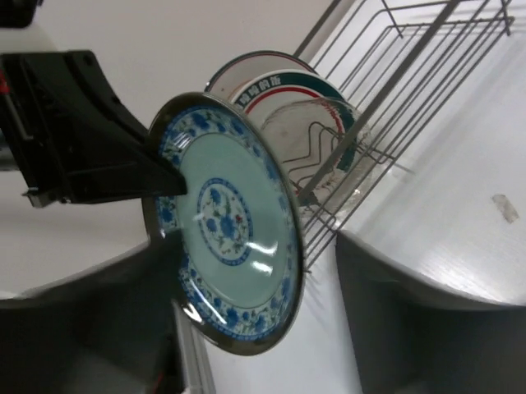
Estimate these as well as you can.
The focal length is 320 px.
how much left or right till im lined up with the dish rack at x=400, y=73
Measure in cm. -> It's 12.4 cm right.
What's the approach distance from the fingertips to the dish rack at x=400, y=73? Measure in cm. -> Looks like 19.4 cm.
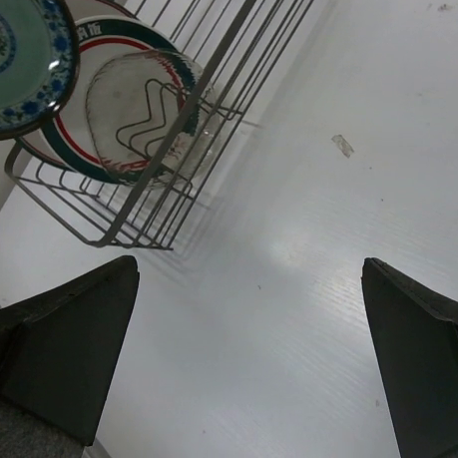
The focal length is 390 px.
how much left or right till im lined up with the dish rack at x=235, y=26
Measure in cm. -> It's 2.1 cm left.
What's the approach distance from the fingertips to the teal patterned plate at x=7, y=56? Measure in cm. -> Looks like 21.3 cm.
